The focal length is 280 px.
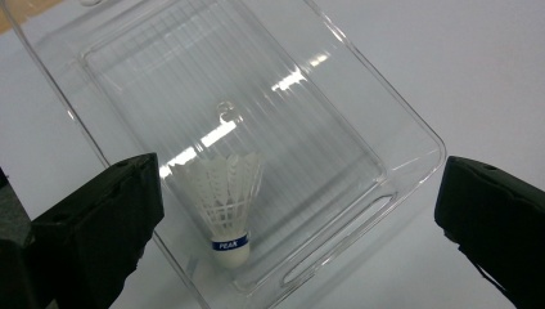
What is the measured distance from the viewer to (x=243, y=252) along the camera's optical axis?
19.0 cm

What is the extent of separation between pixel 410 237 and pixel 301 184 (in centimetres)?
9.5

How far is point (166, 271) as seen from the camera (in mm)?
210

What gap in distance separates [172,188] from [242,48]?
5.36 inches

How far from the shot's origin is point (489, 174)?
0.237ft

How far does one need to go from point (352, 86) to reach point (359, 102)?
15mm

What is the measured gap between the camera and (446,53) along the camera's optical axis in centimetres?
25.4

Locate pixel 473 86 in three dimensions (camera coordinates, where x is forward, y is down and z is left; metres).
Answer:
(0.247, -0.061, -0.179)

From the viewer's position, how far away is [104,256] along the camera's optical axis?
0.205ft

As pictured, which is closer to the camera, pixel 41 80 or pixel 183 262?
pixel 183 262

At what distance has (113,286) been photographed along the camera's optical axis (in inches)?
2.58

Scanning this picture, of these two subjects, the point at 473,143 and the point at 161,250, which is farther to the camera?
the point at 473,143

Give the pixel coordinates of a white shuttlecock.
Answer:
(229, 206)

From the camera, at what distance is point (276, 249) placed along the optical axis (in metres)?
0.215

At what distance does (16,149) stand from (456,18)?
40.5cm

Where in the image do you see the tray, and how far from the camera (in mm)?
[359, 97], 243 mm

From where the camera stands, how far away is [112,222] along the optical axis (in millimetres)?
66

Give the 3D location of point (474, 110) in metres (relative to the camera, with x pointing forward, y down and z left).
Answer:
(0.242, -0.039, -0.177)
